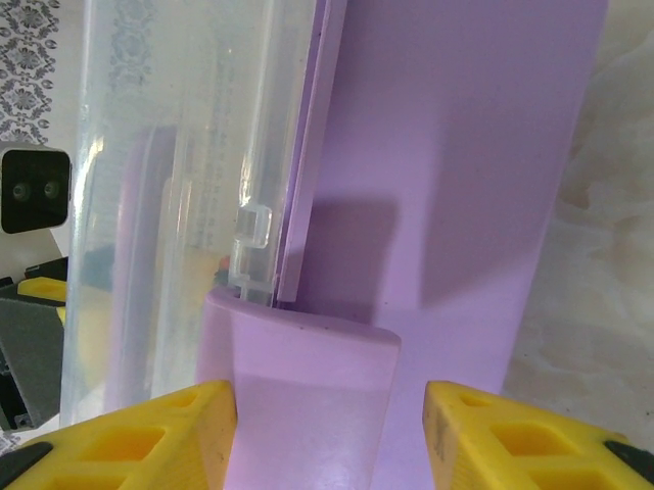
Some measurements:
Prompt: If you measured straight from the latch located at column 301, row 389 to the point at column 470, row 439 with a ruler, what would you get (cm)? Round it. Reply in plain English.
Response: From the latch located at column 301, row 389 to the point at column 470, row 439 it is 3 cm.

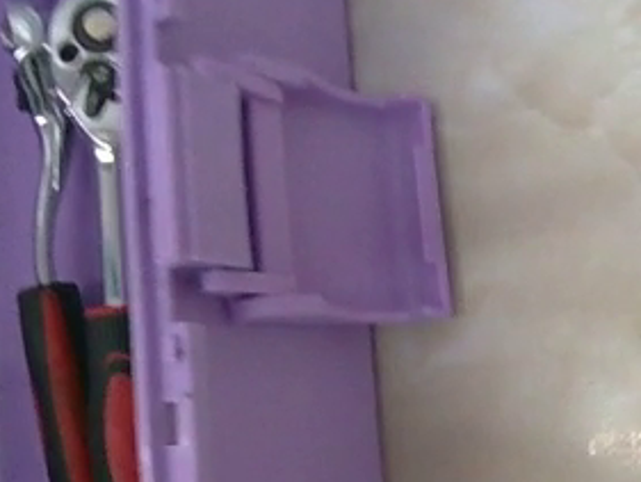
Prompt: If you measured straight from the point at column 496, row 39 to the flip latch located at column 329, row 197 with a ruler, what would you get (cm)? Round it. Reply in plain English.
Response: From the point at column 496, row 39 to the flip latch located at column 329, row 197 it is 5 cm.

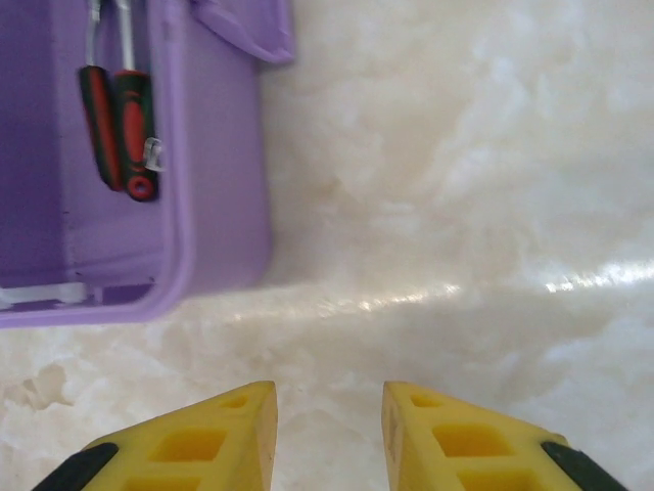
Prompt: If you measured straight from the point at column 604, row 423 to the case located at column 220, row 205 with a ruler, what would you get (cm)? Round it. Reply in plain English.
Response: From the point at column 604, row 423 to the case located at column 220, row 205 it is 16 cm.

